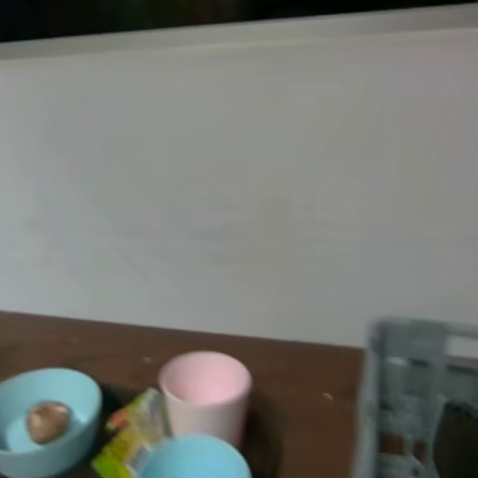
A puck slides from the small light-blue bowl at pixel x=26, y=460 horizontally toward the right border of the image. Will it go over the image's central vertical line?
yes

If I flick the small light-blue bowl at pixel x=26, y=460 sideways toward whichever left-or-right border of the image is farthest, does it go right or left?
right

